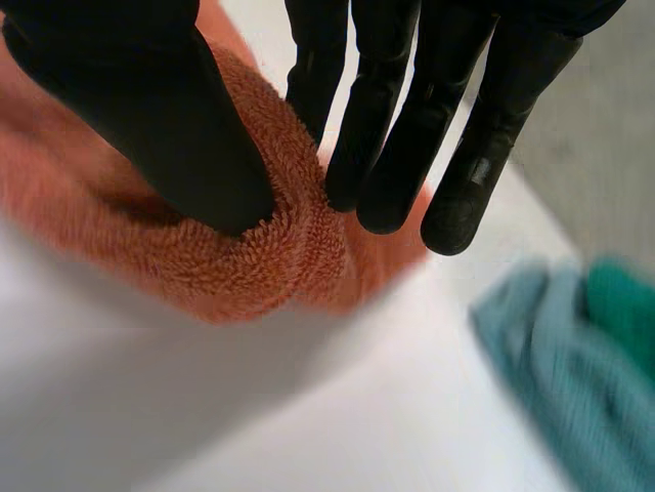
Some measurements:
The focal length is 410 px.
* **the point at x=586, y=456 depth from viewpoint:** 24.9 centimeters
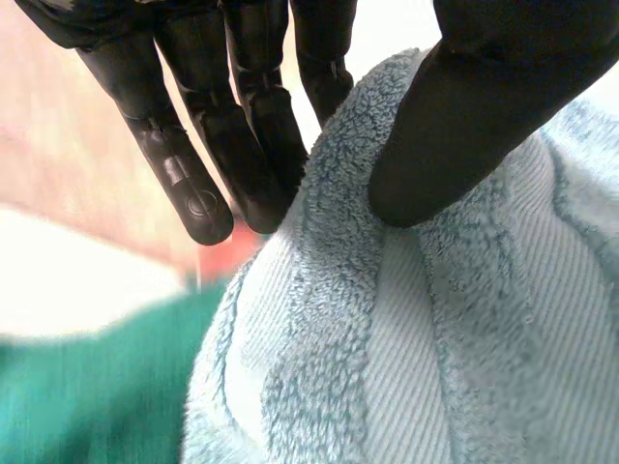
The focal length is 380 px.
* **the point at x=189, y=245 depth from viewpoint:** 78.4 centimeters
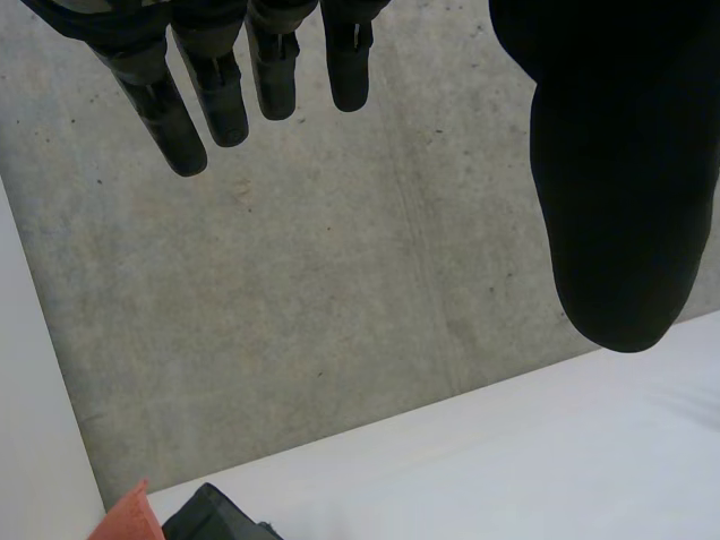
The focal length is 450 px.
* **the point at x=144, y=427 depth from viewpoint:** 66.8 centimeters
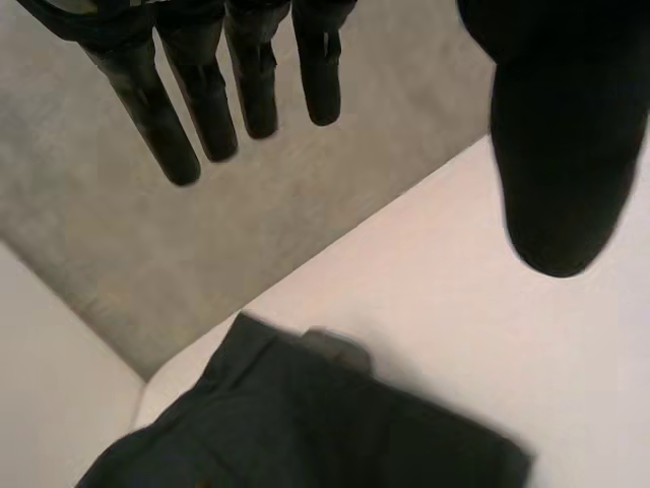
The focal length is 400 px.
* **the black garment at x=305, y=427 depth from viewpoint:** 24.4 centimeters
